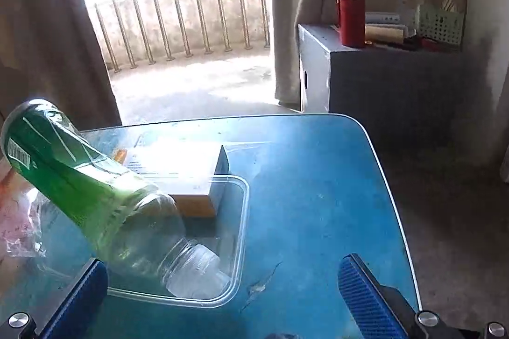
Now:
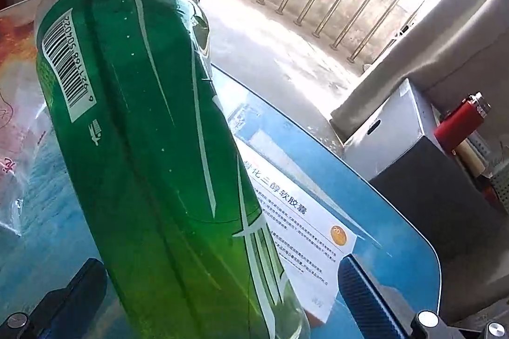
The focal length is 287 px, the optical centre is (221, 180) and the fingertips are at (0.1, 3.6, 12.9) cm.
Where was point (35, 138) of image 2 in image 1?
[35, 211]
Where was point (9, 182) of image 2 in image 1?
[31, 236]
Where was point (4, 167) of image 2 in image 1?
[26, 232]
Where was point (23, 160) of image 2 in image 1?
[33, 223]
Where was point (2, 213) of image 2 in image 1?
[33, 252]
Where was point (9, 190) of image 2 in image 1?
[32, 240]
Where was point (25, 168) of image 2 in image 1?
[36, 226]
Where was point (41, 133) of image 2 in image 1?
[37, 207]
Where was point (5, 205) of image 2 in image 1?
[33, 247]
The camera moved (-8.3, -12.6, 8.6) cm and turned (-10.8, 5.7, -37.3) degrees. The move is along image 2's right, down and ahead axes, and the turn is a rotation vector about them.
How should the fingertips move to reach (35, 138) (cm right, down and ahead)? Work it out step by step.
In image 1: (35, 211)
Lens distortion: too large to triangulate
Depth by eye ≈ 17.5 cm
Right of the camera ≈ -13.5 cm
Down from the camera ≈ -3.0 cm
From the fingertips = (right, down, depth) − fingertips = (-13.5, -3.0, 17.5) − (0.1, 3.6, 12.9) = (-13.6, -6.6, 4.6) cm
Between the fingers? no
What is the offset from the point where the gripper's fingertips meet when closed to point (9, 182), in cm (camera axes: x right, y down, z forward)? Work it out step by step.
In image 1: (31, 236)
Lens distortion: too large to triangulate
Depth by eye ≈ 15.1 cm
Right of the camera ≈ -13.9 cm
Down from the camera ≈ 0.1 cm
From the fingertips = (right, down, depth) − fingertips = (-13.9, 0.1, 15.1) − (0.1, 3.6, 12.9) = (-14.0, -3.5, 2.2) cm
Between the fingers? no
